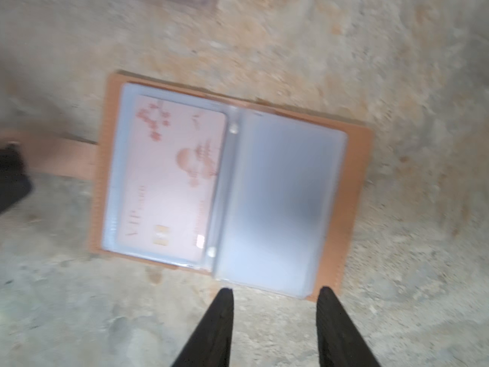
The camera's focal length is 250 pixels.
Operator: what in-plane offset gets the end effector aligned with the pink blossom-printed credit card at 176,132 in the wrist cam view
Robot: 6.0 centimeters to the left, 2.9 centimeters up
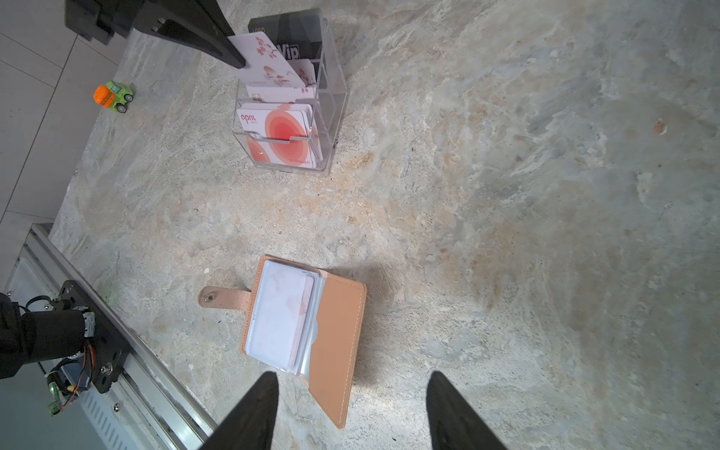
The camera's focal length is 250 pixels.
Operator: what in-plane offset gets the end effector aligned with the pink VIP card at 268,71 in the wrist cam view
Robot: 7.7 centimeters to the left, 11.3 centimeters up
